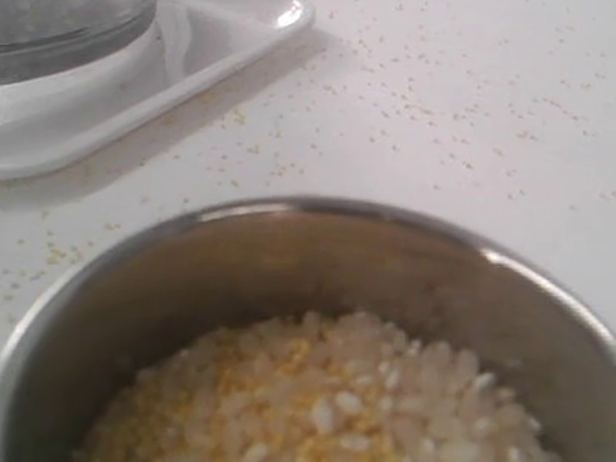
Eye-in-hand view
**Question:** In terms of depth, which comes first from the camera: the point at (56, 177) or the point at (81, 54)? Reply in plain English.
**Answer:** The closer one is the point at (56, 177).

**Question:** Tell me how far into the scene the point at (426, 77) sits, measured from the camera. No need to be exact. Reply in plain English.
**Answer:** I'd say 13 in.

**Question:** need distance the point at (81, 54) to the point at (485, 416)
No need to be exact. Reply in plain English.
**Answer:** Around 9 in.

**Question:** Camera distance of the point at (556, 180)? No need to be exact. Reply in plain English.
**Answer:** I'd estimate 10 in.

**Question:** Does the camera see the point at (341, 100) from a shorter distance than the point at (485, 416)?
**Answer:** no

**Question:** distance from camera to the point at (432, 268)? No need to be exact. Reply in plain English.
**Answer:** I'd say 4 in.

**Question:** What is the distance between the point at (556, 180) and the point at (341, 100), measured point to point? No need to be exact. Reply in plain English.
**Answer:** Close to 3 in.

